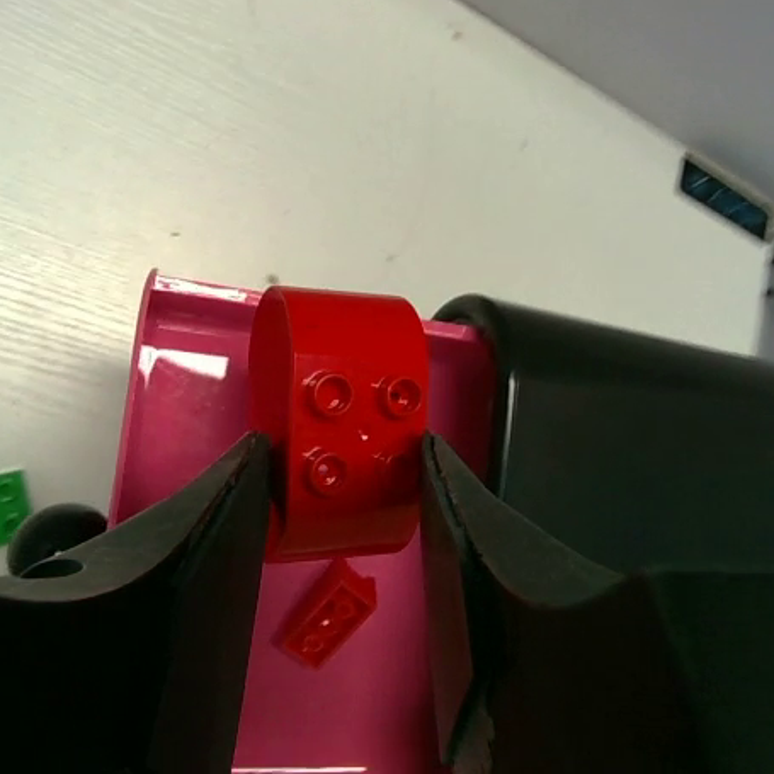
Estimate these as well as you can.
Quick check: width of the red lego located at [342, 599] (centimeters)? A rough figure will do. I'd estimate 2 cm.
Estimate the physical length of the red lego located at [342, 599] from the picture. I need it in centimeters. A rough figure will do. It measures roughly 3 cm.
